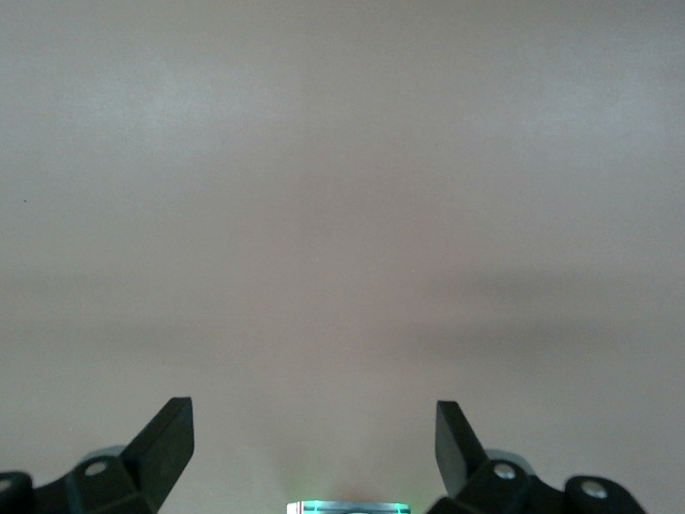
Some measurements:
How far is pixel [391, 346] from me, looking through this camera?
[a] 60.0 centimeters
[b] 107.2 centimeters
[a]
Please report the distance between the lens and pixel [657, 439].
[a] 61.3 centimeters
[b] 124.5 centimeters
[a]
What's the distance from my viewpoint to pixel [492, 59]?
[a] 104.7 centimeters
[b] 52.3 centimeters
[b]
